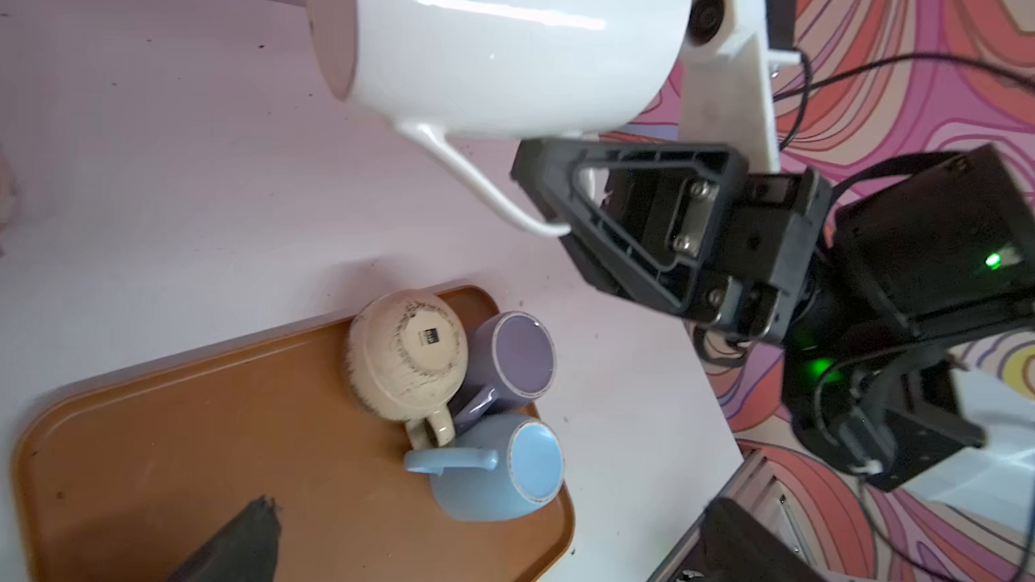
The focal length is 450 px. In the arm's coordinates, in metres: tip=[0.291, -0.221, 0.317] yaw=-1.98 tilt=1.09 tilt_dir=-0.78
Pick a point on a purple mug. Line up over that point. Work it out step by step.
Purple mug: pixel (511, 345)
Spot straight below the gripper: (242, 532)
Error right in the picture ≈ 0.168 m
Error up in the picture ≈ 0.136 m
Picture right, in the arm's axes = (cos(yaw), sin(yaw)) = (cos(-1.98), sin(-1.98)) = (-0.398, -0.917)
Picture up, in the arm's axes = (-sin(yaw), cos(yaw)) = (0.917, -0.398)
Move = error right × picture right + error up × picture up = 0.168 × (-0.398, -0.917) + 0.136 × (0.917, -0.398) = (0.058, -0.208) m
Goal = tip + move = (0.291, -0.221) + (0.058, -0.208) = (0.349, -0.429) m
Length of the move = √(0.058² + (-0.208)²) = 0.216 m
Already lined up (within 0.02 m)? 0.216 ≥ 0.02, so no
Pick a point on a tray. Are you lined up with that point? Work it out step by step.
Tray: pixel (138, 465)
Spot straight below the gripper: (242, 532)
Error right in the picture ≈ -0.071 m
Error up in the picture ≈ 0.036 m
Picture right, in the arm's axes = (cos(yaw), sin(yaw)) = (cos(-1.98), sin(-1.98)) = (-0.398, -0.917)
Picture up, in the arm's axes = (-sin(yaw), cos(yaw)) = (0.917, -0.398)
Move = error right × picture right + error up × picture up = -0.071 × (-0.398, -0.917) + 0.036 × (0.917, -0.398) = (0.061, 0.051) m
Goal = tip + move = (0.291, -0.221) + (0.061, 0.051) = (0.352, -0.170) m
Length of the move = √(0.061² + 0.051²) = 0.080 m
Lined up (within 0.02 m)? 0.080 ≥ 0.02, so no
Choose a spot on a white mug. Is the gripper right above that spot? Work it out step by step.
White mug: pixel (502, 1)
Spot straight below the gripper: (242, 532)
Error right in the picture ≈ -0.020 m, after correcting for the viewing angle (in raw pixels, the point is right of the landing spot)
Error up in the picture ≈ 0.110 m
Picture right, in the arm's axes = (cos(yaw), sin(yaw)) = (cos(-1.98), sin(-1.98)) = (-0.398, -0.917)
Picture up, in the arm's axes = (-sin(yaw), cos(yaw)) = (0.917, -0.398)
Move = error right × picture right + error up × picture up = -0.020 × (-0.398, -0.917) + 0.110 × (0.917, -0.398) = (0.109, -0.025) m
Goal = tip + move = (0.291, -0.221) + (0.109, -0.025) = (0.400, -0.246) m
Length of the move = √(0.109² + (-0.025)²) = 0.112 m
Lined up (within 0.02 m)? 0.112 ≥ 0.02, so no
